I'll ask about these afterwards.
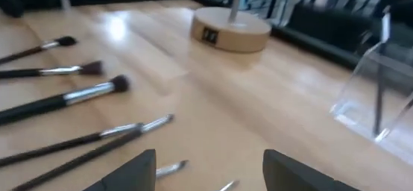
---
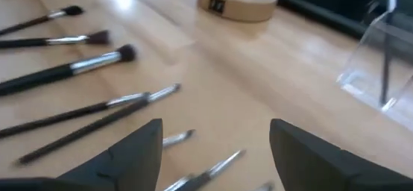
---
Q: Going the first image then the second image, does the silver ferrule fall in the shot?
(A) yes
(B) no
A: (B) no
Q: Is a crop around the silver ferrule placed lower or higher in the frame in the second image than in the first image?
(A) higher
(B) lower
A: (A) higher
